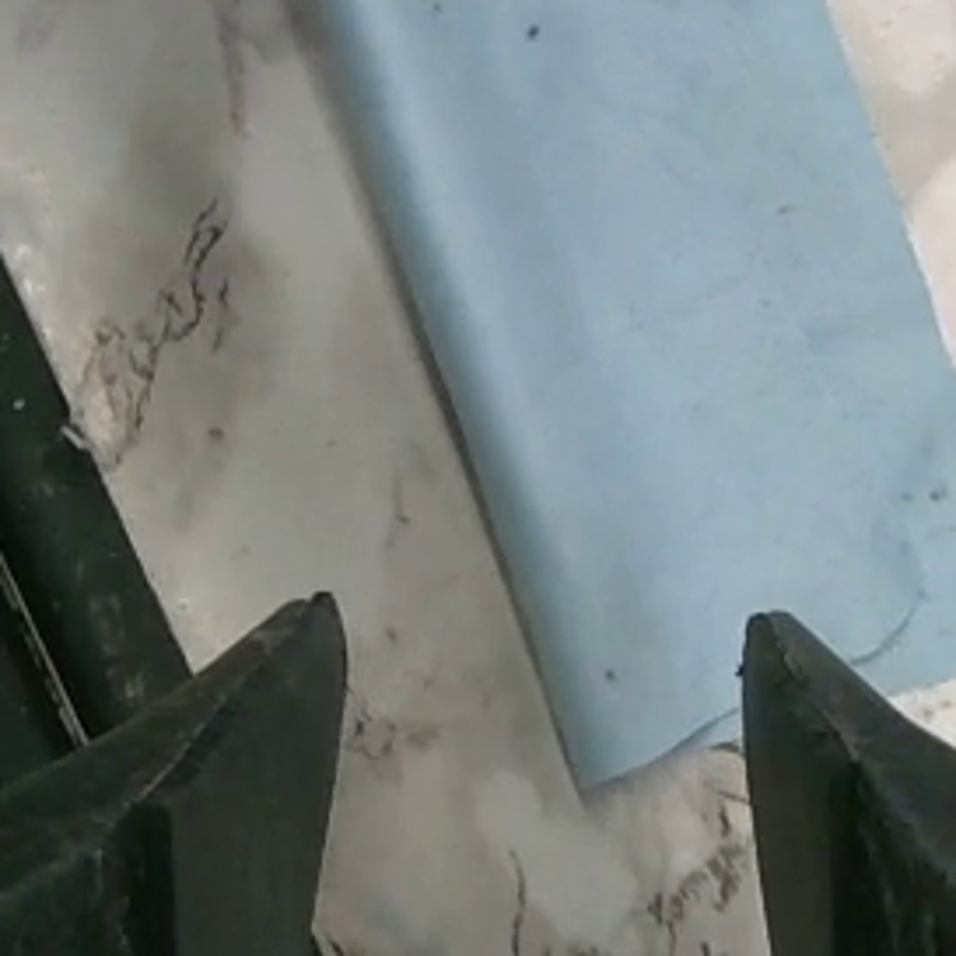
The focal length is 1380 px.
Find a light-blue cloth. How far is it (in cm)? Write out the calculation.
Position in the image: (621, 159)
Opposite edges: (424, 330), (884, 171)
Apparent span = √((884 - 424)² + (330 - 171)²) = 487 px
True span ≈ 7.4 cm
Depth = focal length · true span / apparent span = 1380 · 7.4 / 487 = 21.0 cm
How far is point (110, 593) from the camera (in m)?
0.198
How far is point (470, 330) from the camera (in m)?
0.188
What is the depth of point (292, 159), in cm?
20.6
